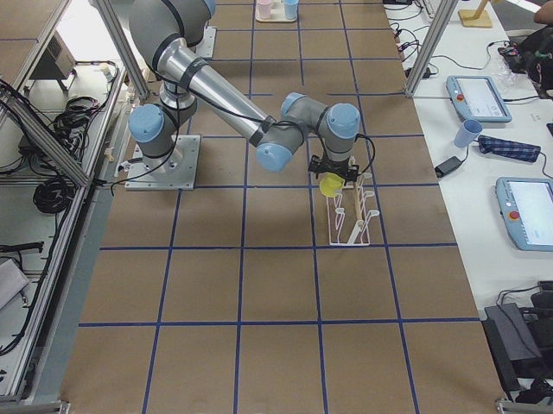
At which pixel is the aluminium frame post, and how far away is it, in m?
(442, 23), 1.115 m
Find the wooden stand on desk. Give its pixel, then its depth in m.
(478, 18), 1.794 m
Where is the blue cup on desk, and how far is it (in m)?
(468, 130), 1.294 m
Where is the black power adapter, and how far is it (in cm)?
(451, 163), 129.6 cm
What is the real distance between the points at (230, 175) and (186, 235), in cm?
27.8
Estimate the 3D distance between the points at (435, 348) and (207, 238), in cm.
76.6
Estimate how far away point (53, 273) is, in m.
1.70
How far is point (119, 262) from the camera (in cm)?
103.7
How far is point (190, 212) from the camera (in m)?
1.13
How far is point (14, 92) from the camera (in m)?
1.43
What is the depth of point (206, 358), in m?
0.90
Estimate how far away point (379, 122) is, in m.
1.34
